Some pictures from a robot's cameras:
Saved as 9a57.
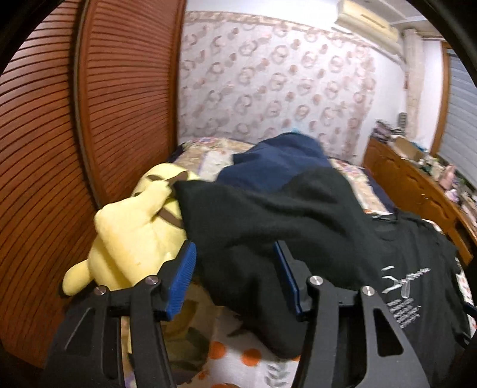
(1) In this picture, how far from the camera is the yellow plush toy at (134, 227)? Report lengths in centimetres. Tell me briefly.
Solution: Depth: 28.3cm.
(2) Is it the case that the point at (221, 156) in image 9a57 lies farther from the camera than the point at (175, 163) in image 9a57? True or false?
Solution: true
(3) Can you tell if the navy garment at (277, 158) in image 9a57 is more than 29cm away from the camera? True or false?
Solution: false
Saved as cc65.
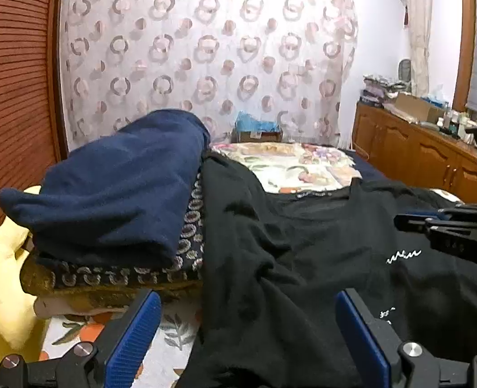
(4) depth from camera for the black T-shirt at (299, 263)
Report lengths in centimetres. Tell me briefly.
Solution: About 25.6cm.
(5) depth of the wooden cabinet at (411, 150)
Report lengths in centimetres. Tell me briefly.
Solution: About 152.4cm from the camera.
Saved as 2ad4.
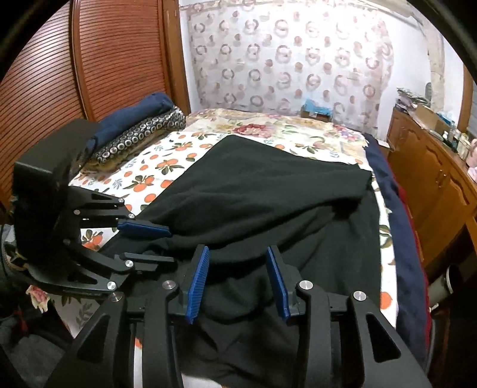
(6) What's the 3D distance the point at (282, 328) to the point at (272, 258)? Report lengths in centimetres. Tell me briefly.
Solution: Somewhere around 5.9cm.
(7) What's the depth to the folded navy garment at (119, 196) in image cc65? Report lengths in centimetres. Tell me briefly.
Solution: 20.4cm, roughly.
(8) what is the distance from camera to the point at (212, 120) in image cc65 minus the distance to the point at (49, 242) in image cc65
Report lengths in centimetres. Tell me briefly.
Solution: By about 180.7cm.
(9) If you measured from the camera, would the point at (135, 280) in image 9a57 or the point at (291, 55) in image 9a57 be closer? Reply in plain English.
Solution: The point at (135, 280) in image 9a57, by the look of it.
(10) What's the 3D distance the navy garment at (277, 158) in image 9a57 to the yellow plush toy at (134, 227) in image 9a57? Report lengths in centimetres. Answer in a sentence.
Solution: I get 25.2cm.
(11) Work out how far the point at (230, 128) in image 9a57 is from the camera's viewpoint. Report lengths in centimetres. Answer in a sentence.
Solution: The camera is 184.4cm from the point at (230, 128) in image 9a57.
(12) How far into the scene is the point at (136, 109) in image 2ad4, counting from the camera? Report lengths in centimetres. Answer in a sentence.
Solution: It's roughly 37.8cm from the lens.
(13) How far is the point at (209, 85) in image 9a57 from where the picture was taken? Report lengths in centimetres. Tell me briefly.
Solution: 159.4cm.
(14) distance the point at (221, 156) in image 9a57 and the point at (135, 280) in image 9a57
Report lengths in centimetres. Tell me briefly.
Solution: Roughly 86.9cm.
